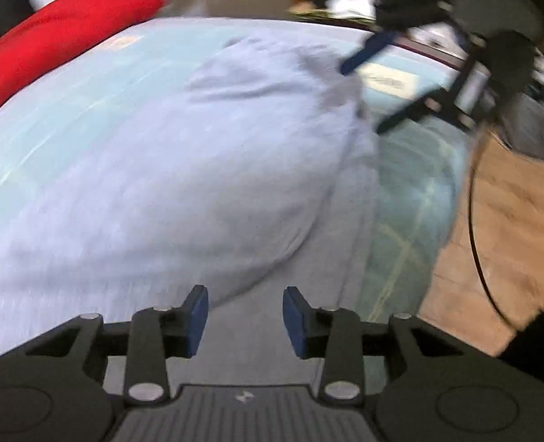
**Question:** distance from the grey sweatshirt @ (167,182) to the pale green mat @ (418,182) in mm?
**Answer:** 218 mm

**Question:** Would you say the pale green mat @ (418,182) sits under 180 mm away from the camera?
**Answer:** no

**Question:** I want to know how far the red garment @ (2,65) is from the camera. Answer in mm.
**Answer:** 489 mm

